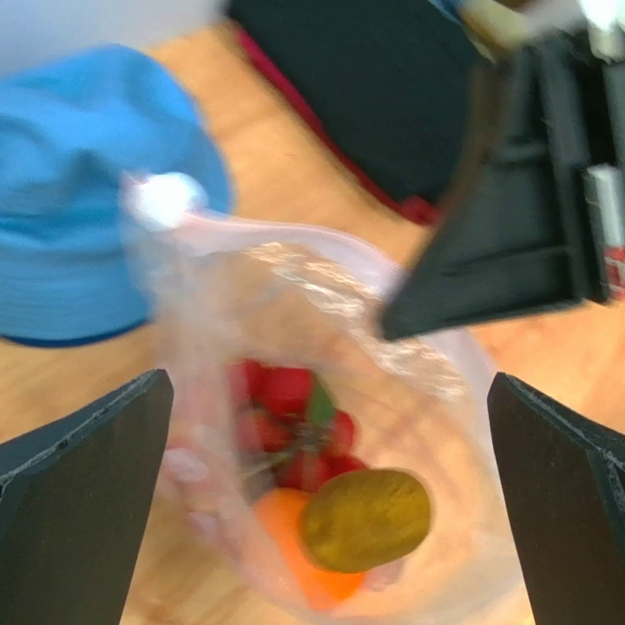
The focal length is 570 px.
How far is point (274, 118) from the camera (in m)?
0.568
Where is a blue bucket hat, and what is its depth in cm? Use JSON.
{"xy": [62, 196], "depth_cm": 37.0}
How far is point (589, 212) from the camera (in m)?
0.202
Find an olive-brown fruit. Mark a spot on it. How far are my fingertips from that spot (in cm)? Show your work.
Where the fingertips would meet: at (329, 390), depth ≈ 14.9 cm
Olive-brown fruit: at (365, 519), depth ≈ 27.2 cm
Ahead = object depth − fingertip depth = 27.2 − 14.9 = 12.3 cm
Right of the fingertips ≈ 1.6 cm
Down from the fingertips ≈ 7.8 cm
Distance = √(ahead² + right² + down²) = √(12.3² + 1.6² + 7.8²) = 14.7 cm
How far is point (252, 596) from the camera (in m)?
0.416
